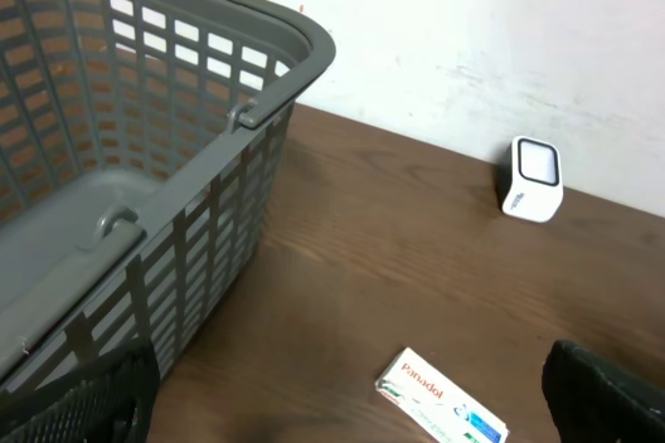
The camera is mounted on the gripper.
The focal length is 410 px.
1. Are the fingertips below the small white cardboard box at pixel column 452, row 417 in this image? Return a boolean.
false
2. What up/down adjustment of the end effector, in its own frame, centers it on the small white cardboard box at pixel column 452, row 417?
down: 10.8 inches
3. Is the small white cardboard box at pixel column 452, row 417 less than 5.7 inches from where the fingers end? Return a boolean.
false
